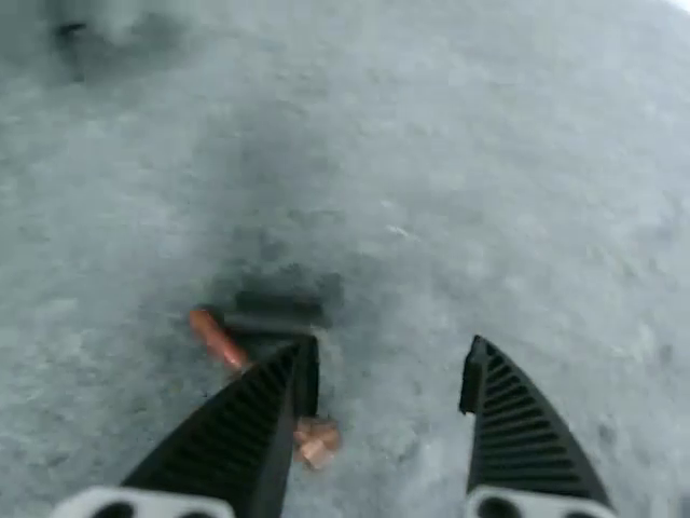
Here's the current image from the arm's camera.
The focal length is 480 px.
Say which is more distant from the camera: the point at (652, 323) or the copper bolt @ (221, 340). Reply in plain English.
Looks like the point at (652, 323).
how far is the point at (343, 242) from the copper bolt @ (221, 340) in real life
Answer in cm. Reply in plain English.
Close to 6.8 cm.
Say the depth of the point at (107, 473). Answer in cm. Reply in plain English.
Estimated at 16.2 cm.
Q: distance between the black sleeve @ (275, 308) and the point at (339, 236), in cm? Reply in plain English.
Just about 4.9 cm.
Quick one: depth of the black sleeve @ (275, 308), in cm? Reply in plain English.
The depth is 18.4 cm.
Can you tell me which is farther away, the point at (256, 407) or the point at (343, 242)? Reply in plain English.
The point at (343, 242), I'd say.
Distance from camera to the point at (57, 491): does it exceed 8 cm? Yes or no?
Yes
